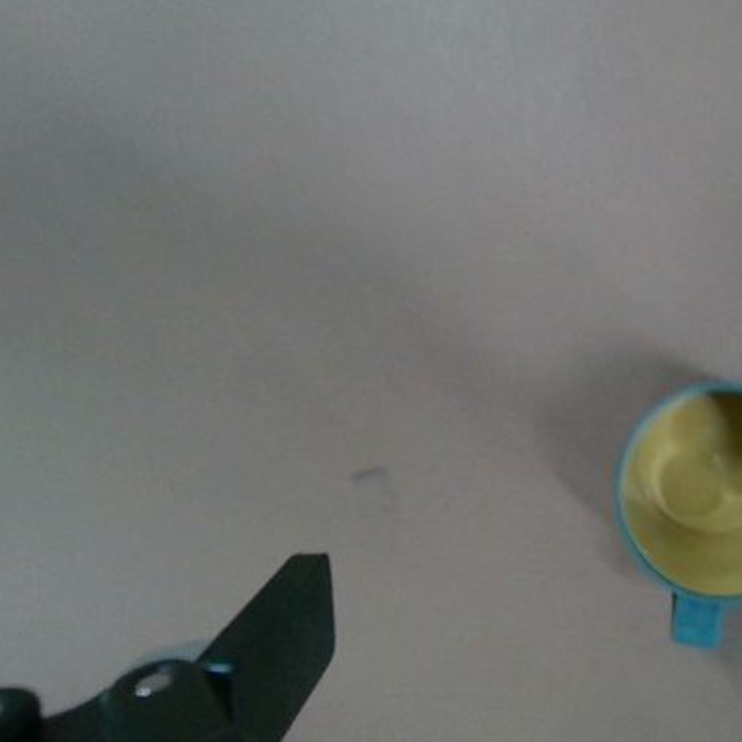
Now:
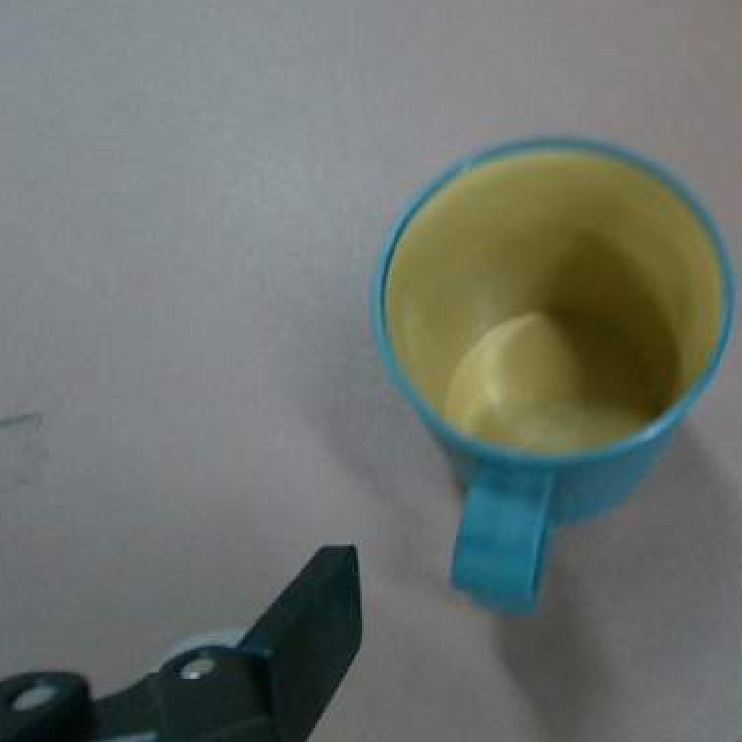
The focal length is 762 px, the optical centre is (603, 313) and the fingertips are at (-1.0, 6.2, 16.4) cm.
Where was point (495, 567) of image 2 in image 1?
[694, 633]
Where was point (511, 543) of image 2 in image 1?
[702, 625]
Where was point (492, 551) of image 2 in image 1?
[691, 626]
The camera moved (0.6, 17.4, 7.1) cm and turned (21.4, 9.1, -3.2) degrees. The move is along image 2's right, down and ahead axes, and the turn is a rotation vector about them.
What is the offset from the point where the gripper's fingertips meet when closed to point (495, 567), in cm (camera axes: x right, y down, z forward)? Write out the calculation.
Same point in image 1: (694, 633)
Lens distortion: small
Without the rotation = (694, 633) rotated by (-21.4, -9.1, 3.2) degrees = (547, 1053)
Shift in y = 1053 − 567 = 486 px
Pixels from centre = 1053 − 313 = 740 px
Depth = (focal length × move down − pixels from centre × move ahead) / shift = (762 × 17.4 − 740 × 7.1) / 486 = (13258.8 − 5254) / 486 = 8004.8 / 486 = 16.5 cm
Right of the camera = (x − centre x) × depth / focal length = (495 − 603) × 16.5 / 762 = -2.3 cm
Down from the camera = (y − centre y) × depth / focal length = (567 − 313) × 16.5 / 762 = 5.5 cm
From the fingertips = (right, down, depth) − fingertips = (-2.3, 5.5, 16.5) − (-1.0, 6.2, 16.4) = (-1.3, -0.7, 0.1) cm
Would closing now pinch that exact spot? yes
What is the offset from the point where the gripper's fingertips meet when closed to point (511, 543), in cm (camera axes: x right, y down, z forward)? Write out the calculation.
Same point in image 1: (702, 625)
Lens distortion: small
Without the rotation = (702, 625) rotated by (-21.4, -9.1, 3.2) degrees = (558, 1039)
Shift in y = 1039 − 543 = 496 px
Pixels from centre = 1039 − 313 = 726 px
Depth = (focal length × move down − pixels from centre × move ahead) / shift = (762 × 17.4 − 726 × 7.1) / 496 = (13258.8 − 5154.6) / 496 = 8104.2 / 496 = 16.3 cm
Right of the camera = (x − centre x) × depth / focal length = (511 − 603) × 16.3 / 762 = -2.0 cm
Down from the camera = (y − centre y) × depth / focal length = (543 − 313) × 16.3 / 762 = 4.9 cm
From the fingertips = (right, down, depth) − fingertips = (-2.0, 4.9, 16.3) − (-1.0, 6.2, 16.4) = (-1.0, -1.3, -0.1) cm
Would closing now pinch that exact spot? maybe
